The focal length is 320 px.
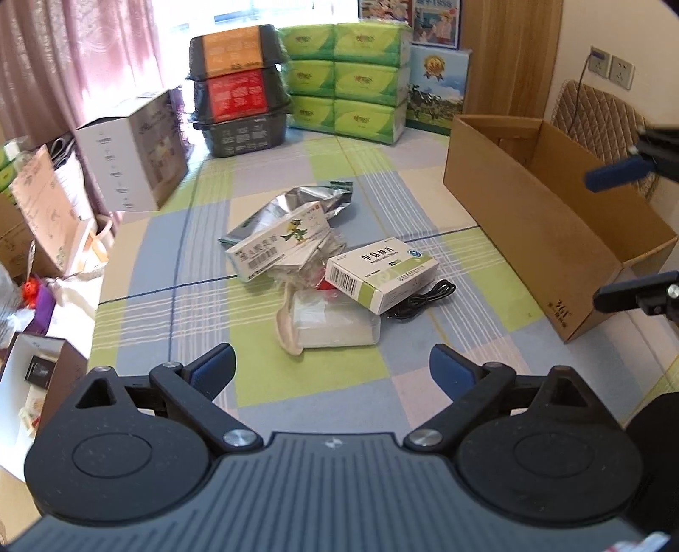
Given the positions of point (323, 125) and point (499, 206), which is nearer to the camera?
point (499, 206)

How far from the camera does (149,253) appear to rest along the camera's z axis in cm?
40.8

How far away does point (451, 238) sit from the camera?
416mm

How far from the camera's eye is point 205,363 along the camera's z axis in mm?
114

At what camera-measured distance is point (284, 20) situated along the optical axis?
125.2 centimetres

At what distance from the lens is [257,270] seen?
13.49 inches

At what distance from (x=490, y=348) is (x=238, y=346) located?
0.869 feet

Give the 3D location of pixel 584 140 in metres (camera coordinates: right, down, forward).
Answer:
(0.767, -0.397, 0.676)

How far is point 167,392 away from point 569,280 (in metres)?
0.356

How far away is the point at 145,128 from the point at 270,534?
1.736ft

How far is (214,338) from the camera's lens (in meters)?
0.319

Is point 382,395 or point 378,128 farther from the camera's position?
point 378,128

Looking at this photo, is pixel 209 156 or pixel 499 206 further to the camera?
pixel 209 156

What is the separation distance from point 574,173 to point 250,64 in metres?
0.598

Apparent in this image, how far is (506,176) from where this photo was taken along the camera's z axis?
33.6 centimetres

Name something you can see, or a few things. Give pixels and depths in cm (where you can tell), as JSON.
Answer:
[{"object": "silver foil pouch", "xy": [304, 198]}, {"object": "green tissue packs", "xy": [344, 80], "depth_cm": 54.0}, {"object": "clear plastic container", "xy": [335, 322]}, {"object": "black cable", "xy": [423, 299]}, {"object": "whole open cardboard box", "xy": [548, 212], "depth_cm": 28.2}, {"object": "white-and-green medicine box", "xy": [381, 271], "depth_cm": 31.1}]

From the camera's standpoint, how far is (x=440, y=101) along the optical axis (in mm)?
593

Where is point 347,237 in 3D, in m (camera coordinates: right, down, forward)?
(0.020, -0.043, 0.419)
